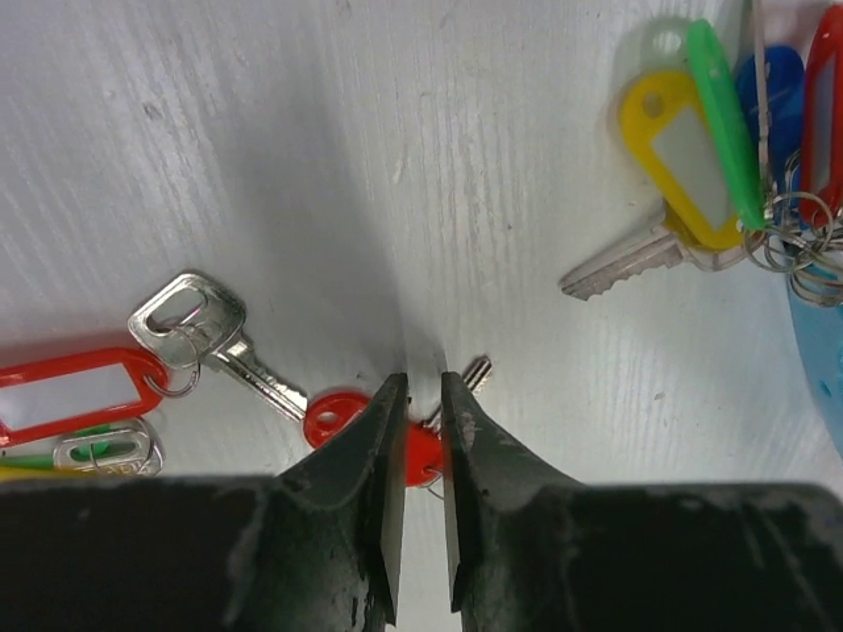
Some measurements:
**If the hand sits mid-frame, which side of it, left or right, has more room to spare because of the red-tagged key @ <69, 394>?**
right

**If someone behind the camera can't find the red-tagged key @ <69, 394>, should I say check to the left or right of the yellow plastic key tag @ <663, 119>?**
left

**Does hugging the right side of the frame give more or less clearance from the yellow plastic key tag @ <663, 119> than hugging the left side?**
less

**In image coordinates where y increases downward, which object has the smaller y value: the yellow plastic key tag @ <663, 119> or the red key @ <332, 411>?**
the yellow plastic key tag

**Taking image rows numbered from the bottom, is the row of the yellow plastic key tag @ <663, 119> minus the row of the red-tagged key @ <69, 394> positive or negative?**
positive

